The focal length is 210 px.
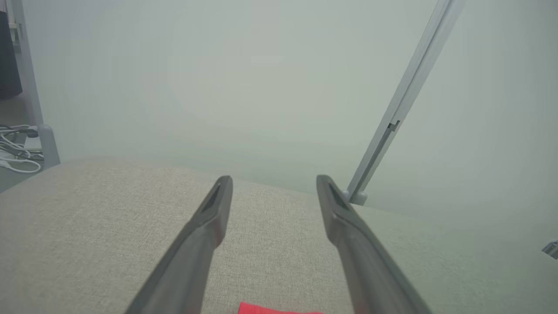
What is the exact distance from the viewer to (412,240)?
353mm

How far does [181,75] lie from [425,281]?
0.656 meters

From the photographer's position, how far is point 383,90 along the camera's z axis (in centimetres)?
58.5

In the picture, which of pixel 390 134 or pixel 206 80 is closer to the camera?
pixel 206 80

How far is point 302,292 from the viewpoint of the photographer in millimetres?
218

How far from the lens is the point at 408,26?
0.517 m

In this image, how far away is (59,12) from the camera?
0.467 meters

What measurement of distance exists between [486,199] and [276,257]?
3.055 feet

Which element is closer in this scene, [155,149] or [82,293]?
[82,293]

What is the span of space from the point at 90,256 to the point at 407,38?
0.739 metres

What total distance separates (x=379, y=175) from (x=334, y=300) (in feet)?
1.917

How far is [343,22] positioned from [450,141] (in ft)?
1.635

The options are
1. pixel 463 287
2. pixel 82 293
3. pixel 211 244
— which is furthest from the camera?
pixel 463 287

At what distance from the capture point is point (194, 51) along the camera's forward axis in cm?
52.5

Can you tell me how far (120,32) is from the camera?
49.7 centimetres

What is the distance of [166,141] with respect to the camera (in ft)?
2.057

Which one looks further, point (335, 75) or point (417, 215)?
point (417, 215)

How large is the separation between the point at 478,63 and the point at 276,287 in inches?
30.34

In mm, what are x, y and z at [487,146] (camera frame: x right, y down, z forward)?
(681, -65, 667)

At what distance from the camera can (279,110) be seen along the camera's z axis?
23.59 inches

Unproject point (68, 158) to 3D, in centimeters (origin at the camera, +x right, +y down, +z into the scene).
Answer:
(-67.1, -2.3, 64.4)

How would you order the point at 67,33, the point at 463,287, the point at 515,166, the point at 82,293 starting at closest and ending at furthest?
the point at 82,293 < the point at 463,287 < the point at 67,33 < the point at 515,166

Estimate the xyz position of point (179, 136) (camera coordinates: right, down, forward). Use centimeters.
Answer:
(-29.3, -8.8, 62.1)
